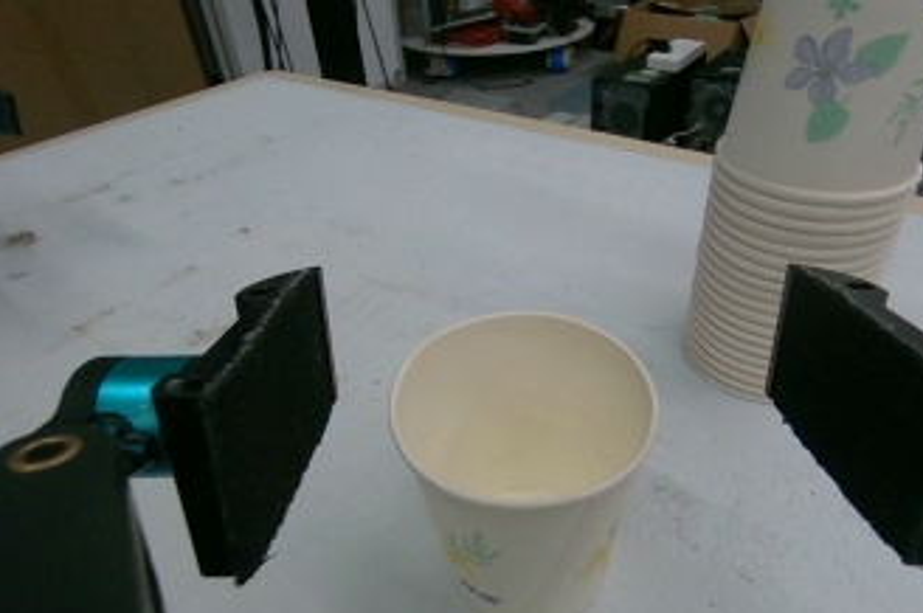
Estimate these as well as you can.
Operator: How broad is the cup at 527,465 (inches)?
Robot: Around 2.5 inches across.
